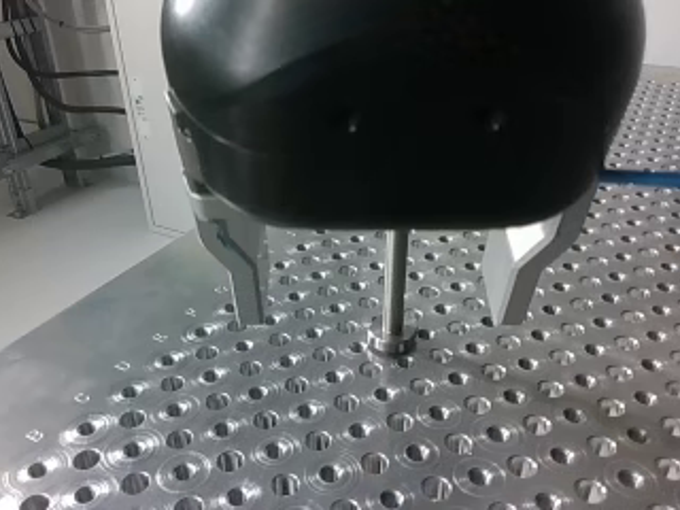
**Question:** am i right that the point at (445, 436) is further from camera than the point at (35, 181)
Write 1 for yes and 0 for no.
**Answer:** 0

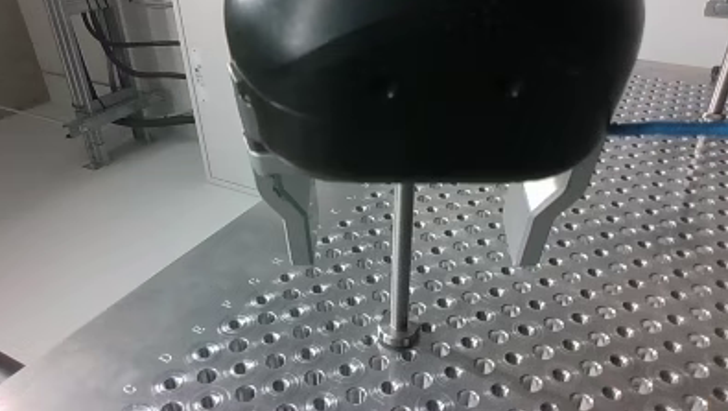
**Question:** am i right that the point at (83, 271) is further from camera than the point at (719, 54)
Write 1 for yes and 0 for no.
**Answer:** 1

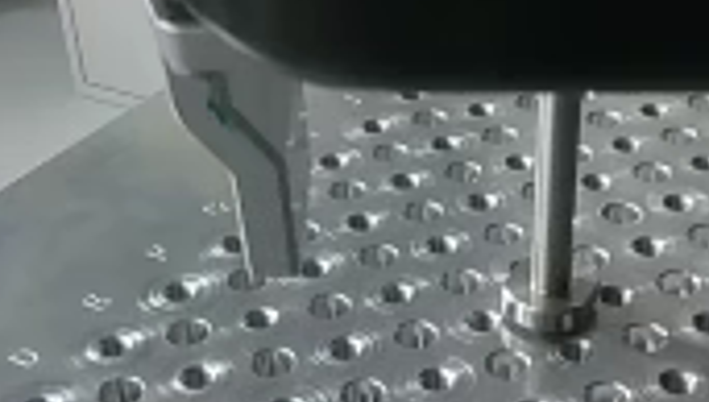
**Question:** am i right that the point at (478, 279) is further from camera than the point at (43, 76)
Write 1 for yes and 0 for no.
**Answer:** 0

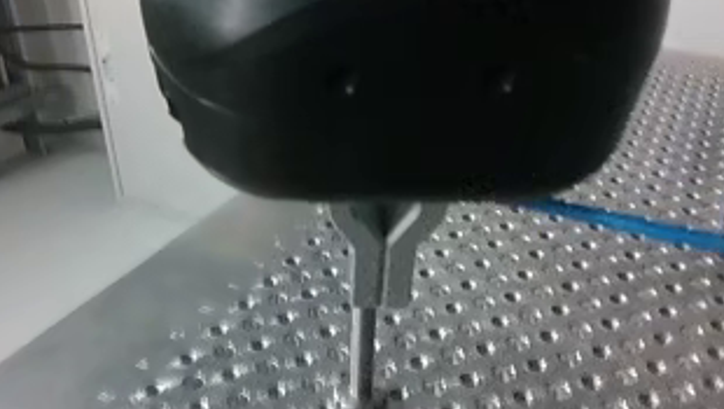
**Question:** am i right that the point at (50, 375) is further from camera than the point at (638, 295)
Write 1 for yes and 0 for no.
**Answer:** 0

